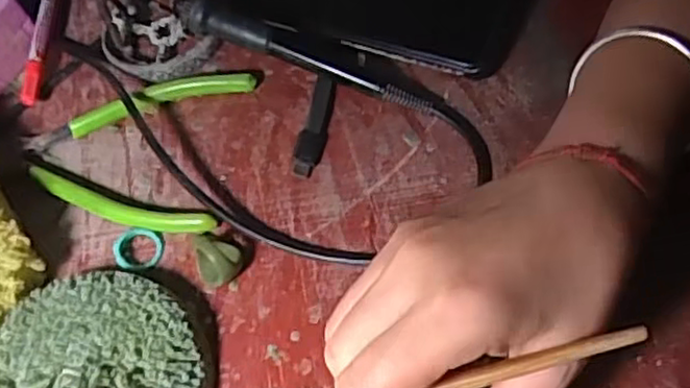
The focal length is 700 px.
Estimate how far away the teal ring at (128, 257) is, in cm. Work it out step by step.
Edges: (112, 249), (164, 249)
True size ~ 2.5 cm
Size in the image = 164 - 112 = 52 px
Depth = focal length * true size / size in the image = 700 * 2.5 / 52 = 33.7 cm
